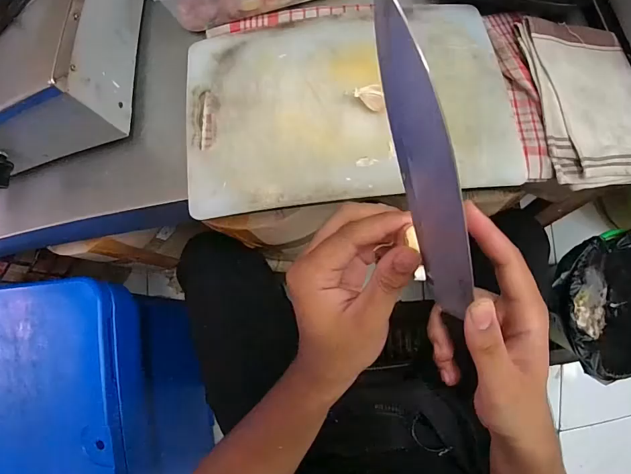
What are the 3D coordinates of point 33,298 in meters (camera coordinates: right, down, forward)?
(-0.481, 0.093, 0.578)

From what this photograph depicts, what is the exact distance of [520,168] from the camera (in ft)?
1.241

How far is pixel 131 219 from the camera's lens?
593 mm

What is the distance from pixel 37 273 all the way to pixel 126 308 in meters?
0.336

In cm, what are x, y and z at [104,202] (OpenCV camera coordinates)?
(-28.5, -5.3, 50.8)

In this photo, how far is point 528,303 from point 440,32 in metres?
0.326

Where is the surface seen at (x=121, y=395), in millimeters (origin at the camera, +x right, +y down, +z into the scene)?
(-313, 251, 576)

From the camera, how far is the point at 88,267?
947mm

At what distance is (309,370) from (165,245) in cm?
53.6

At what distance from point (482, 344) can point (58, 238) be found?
614 mm

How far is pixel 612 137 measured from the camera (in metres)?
0.363

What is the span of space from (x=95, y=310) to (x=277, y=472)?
402mm

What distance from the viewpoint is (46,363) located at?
21.83 inches

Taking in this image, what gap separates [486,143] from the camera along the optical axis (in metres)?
0.385

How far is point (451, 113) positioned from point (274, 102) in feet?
0.598

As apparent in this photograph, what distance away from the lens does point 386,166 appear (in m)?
0.394

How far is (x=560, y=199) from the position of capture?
0.531m

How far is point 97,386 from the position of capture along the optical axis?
0.533 metres
